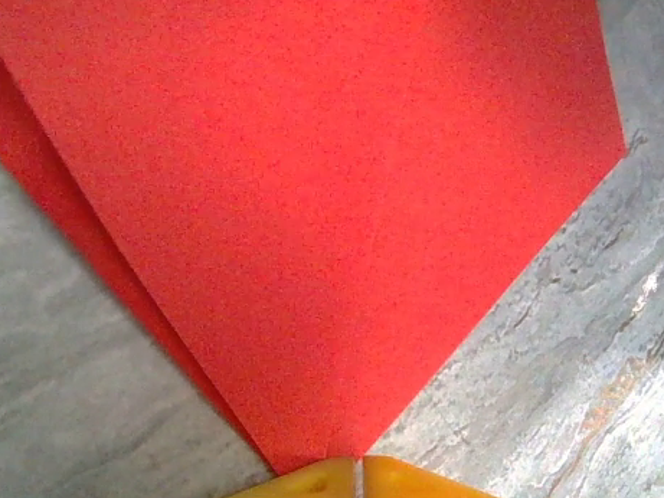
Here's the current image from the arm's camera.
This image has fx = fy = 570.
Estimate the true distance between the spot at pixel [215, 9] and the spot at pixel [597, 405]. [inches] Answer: 5.3 in.
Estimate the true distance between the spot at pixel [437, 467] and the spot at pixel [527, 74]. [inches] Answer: 2.9 in.
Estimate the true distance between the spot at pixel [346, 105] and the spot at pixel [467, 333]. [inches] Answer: 2.0 in.
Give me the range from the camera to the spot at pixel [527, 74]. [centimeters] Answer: 9.9 cm.
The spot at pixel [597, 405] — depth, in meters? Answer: 0.144 m.
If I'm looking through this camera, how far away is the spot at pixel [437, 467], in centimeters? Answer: 10.7 cm.
